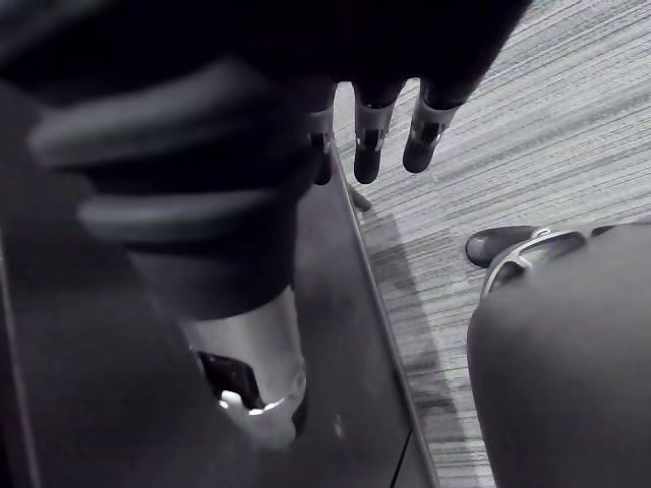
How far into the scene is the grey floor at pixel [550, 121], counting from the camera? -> 49.5 centimeters
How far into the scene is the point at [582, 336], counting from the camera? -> 14.0 centimeters
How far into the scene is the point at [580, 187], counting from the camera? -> 47.5 centimeters
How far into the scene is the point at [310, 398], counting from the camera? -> 19.4 centimeters
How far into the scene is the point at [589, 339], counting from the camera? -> 13.7 centimeters
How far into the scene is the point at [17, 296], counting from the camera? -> 8.0 centimeters
